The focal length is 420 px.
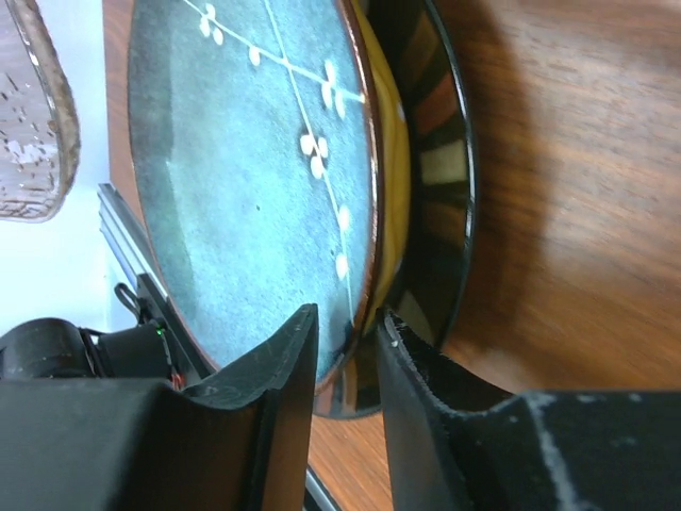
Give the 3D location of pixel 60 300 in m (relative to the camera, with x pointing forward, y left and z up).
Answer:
(0.648, 0.453, -0.060)

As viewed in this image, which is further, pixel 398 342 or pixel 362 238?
pixel 362 238

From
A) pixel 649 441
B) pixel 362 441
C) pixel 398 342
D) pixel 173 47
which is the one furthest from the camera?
pixel 362 441

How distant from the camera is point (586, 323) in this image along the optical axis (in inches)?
5.11

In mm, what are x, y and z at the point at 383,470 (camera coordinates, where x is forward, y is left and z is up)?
(220, -18, -110)

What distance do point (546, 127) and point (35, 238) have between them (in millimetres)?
670

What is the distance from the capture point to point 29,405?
33 mm

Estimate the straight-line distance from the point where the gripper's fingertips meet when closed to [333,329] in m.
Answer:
0.008

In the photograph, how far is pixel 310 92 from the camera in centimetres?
14.5

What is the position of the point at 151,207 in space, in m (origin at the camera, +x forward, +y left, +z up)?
(0.259, 0.123, 0.034)

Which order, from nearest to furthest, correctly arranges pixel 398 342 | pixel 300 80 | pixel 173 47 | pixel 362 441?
pixel 398 342
pixel 300 80
pixel 173 47
pixel 362 441

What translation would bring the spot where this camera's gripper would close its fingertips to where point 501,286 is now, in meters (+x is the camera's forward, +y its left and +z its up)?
(0.001, -0.056, 0.009)

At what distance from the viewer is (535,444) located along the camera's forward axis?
0.103 ft

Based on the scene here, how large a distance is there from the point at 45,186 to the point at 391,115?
14.5 cm

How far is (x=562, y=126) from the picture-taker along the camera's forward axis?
0.13 m

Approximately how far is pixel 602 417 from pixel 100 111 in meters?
0.64

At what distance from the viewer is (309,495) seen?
11.28 inches

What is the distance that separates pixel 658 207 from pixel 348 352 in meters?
0.10

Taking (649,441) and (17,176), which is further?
(17,176)

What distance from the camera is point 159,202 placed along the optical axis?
25.5 centimetres

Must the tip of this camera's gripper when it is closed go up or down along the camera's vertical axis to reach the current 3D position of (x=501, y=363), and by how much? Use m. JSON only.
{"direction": "down", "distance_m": 0.020}

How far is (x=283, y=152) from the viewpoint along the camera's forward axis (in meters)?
0.17

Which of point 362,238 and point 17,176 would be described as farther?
point 17,176

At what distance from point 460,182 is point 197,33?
147mm

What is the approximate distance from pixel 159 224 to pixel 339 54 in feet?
0.60

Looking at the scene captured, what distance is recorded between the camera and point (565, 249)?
131 millimetres

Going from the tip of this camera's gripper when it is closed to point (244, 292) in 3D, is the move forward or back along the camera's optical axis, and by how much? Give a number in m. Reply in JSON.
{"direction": "forward", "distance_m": 0.064}
